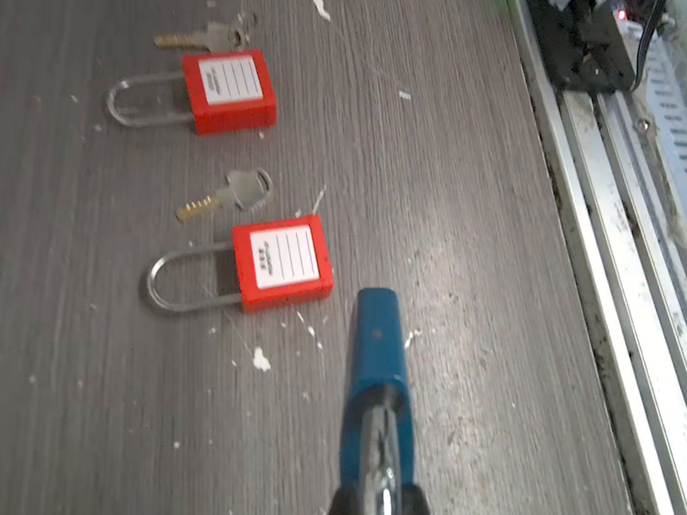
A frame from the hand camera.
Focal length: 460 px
Rotate this image 180 degrees: would the padlock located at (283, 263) then appear lower than the key located at (219, 38)?
no
With a dark bar growing down from the image's top, would the padlock stay uncovered longer than the key located at (219, 38)?
yes
